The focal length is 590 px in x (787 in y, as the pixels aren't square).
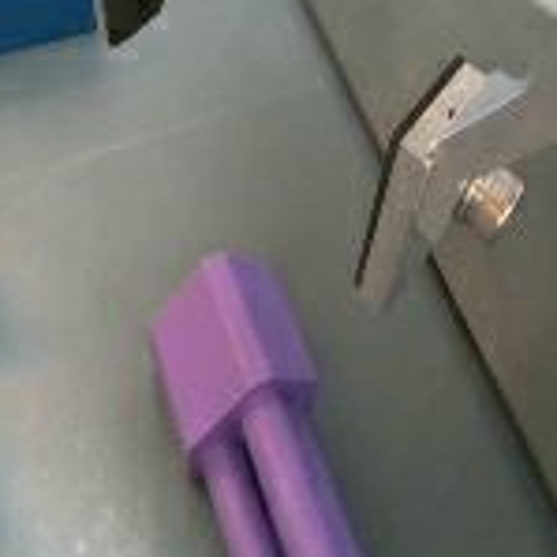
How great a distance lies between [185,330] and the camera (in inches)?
8.23

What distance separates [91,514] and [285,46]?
0.721 feet

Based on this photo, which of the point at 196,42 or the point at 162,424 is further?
the point at 196,42

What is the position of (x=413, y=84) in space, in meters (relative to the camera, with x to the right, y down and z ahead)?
(0.065, -0.072, 0.291)

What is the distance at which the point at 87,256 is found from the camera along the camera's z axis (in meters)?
0.262

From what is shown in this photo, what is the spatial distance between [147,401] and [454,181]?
0.163 metres

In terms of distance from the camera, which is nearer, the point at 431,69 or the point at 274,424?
the point at 274,424

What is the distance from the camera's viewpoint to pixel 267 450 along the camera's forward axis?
0.627 ft

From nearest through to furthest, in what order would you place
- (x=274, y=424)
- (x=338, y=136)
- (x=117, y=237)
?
(x=274, y=424) → (x=117, y=237) → (x=338, y=136)

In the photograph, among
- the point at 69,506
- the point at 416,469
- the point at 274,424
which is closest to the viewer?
the point at 274,424

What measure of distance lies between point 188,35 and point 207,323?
17.7cm

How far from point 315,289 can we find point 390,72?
0.097 m

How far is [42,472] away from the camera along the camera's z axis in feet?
0.720

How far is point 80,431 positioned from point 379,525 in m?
0.119

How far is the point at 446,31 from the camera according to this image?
0.283m

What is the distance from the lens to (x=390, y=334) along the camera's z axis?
0.865 ft

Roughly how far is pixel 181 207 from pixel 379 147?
10.4cm

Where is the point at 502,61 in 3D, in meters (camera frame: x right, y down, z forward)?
(0.098, -0.072, 0.264)

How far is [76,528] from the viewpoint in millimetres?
213

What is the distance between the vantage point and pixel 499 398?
0.841ft

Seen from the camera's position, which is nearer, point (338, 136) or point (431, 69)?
point (431, 69)

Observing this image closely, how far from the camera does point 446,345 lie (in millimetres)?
264

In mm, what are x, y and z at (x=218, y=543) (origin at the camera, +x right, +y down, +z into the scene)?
(-22, 73, 218)
